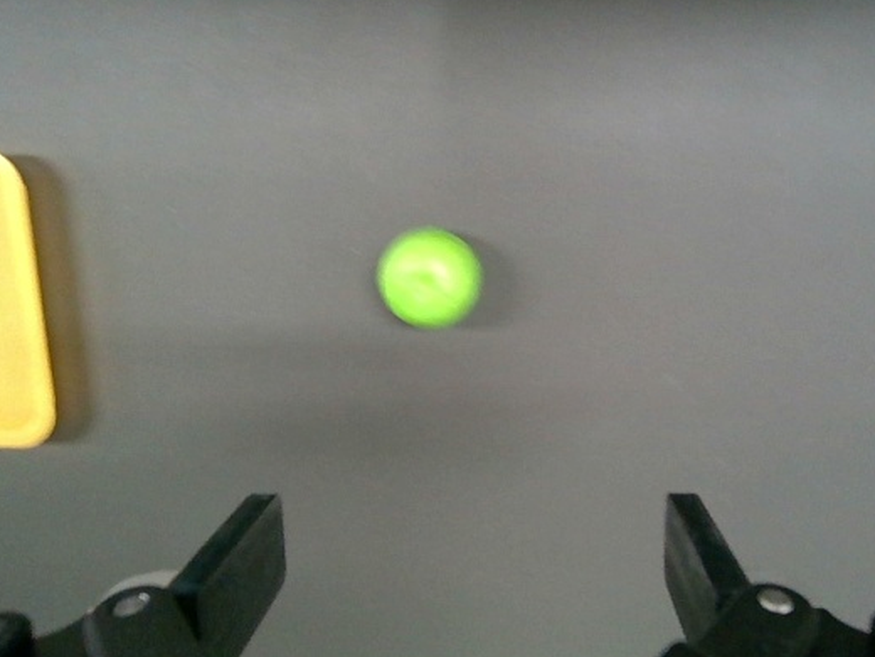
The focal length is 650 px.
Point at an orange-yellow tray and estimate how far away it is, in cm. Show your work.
Location: (7, 393)
Endpoints: (8, 162), (8, 445)
Apparent size = 445 − 162 = 283 px
Physical size ≈ 25.3 cm
Distance from the camera = focal length × physical size / apparent size = 650 × 25.3 / 283 = 58.1 cm
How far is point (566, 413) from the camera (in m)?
0.564
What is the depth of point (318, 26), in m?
0.519
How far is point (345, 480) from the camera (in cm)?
58.8
